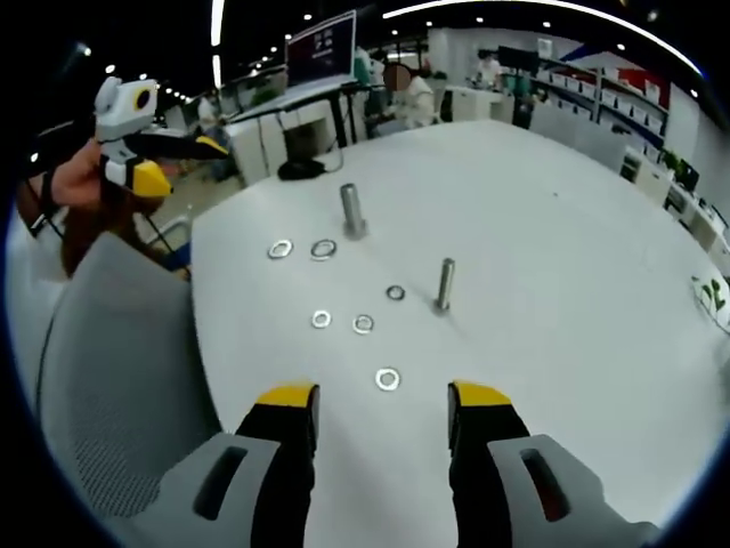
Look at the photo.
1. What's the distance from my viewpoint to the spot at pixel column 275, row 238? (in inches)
12.7 in
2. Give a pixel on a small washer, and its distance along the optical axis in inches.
column 388, row 378, 7.0 in
